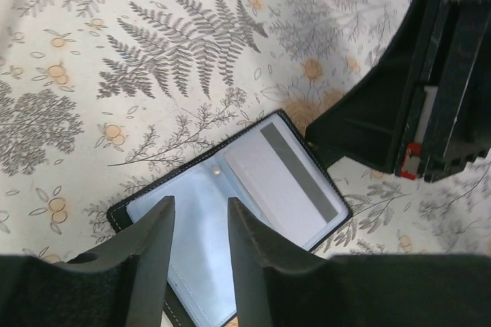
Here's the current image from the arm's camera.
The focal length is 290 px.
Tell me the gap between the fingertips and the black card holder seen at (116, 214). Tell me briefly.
The distance from the fingertips to the black card holder seen at (116, 214) is 0.07 m.
